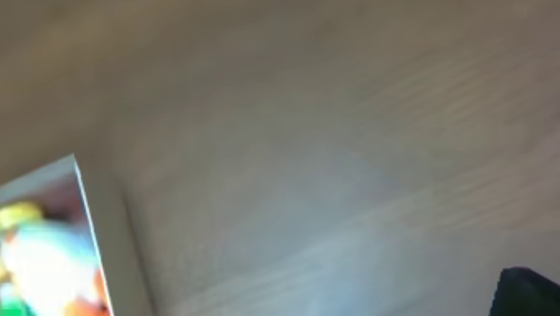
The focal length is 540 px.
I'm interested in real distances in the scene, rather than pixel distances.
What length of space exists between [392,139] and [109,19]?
343mm

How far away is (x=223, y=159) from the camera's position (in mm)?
507

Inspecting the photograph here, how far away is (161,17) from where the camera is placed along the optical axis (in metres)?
0.578

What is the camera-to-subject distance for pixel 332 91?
51.3 cm

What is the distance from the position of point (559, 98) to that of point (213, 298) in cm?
33.9

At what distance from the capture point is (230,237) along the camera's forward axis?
48.0 centimetres

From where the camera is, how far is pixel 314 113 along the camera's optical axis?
50.8 centimetres

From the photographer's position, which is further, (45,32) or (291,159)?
(45,32)

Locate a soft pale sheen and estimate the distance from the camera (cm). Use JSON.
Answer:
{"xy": [367, 164], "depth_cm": 48.3}

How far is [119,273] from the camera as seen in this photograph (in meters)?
0.426

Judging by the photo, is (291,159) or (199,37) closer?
(291,159)

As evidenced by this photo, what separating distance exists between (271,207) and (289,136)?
69 millimetres

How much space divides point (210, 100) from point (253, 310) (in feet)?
0.666

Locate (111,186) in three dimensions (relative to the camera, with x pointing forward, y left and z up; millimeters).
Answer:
(515, 165, -27)

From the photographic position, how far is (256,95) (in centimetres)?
52.5

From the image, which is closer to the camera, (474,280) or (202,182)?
(474,280)

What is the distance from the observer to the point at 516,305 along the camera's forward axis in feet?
0.305

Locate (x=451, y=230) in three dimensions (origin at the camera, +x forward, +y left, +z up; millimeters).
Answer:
(453, -136, -57)
